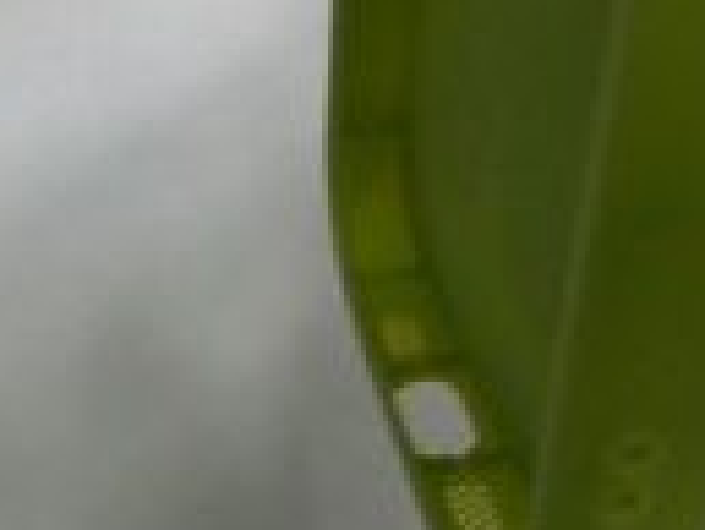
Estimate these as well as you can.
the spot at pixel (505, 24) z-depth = 12.2 centimetres
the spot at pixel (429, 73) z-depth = 14.6 centimetres
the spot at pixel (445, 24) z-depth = 13.9 centimetres
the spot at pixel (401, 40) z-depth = 15.0 centimetres
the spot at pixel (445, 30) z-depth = 13.9 centimetres
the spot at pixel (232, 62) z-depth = 28.4 centimetres
